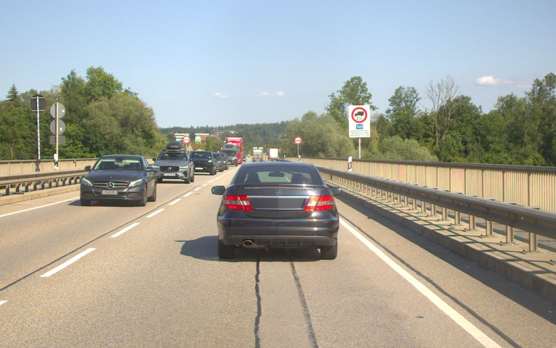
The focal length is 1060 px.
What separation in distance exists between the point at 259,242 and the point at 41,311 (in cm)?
412

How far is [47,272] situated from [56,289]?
161 centimetres

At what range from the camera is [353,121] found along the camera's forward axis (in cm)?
5033

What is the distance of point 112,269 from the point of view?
532 inches

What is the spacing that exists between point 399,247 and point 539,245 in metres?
3.58

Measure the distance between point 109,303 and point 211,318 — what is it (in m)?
1.46

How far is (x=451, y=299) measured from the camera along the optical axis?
11.0 metres

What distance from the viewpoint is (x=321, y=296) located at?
36.7 feet

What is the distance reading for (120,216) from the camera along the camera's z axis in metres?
24.3

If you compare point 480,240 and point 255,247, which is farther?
point 480,240

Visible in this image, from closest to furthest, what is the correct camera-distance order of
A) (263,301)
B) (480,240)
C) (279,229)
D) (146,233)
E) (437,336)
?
(437,336) < (263,301) < (279,229) < (480,240) < (146,233)

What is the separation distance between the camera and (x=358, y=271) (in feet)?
44.3

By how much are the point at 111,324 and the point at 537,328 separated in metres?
3.73

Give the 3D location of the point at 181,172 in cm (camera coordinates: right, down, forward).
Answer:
(-474, -6, 5175)

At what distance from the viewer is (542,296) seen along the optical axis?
1118 cm

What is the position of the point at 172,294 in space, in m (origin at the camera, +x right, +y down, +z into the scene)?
(-1.11, 1.27, 11.21)

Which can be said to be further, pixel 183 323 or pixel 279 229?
pixel 279 229

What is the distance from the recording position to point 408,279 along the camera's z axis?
1270 centimetres

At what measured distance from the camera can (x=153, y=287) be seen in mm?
11829

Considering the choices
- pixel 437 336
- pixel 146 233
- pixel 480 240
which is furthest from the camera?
pixel 146 233

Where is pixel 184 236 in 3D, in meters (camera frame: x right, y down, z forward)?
(-1.66, 1.10, 18.80)

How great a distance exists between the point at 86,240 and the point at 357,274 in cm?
632

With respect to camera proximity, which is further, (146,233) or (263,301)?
(146,233)
